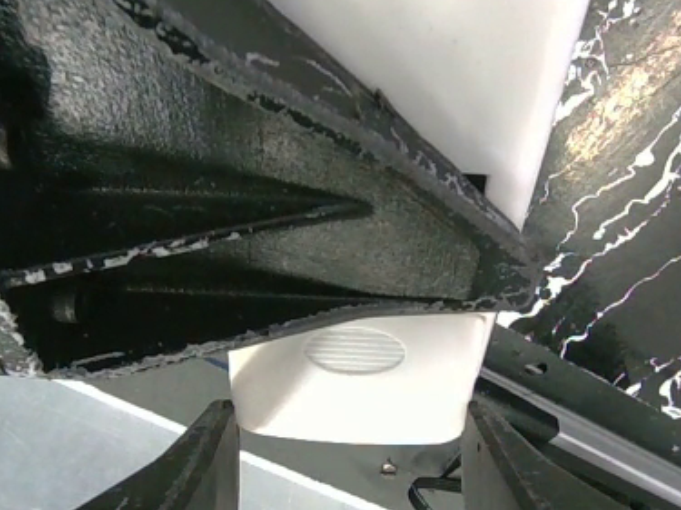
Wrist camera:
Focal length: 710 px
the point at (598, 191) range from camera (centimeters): 29.3
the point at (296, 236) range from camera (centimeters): 10.6
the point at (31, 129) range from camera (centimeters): 9.1
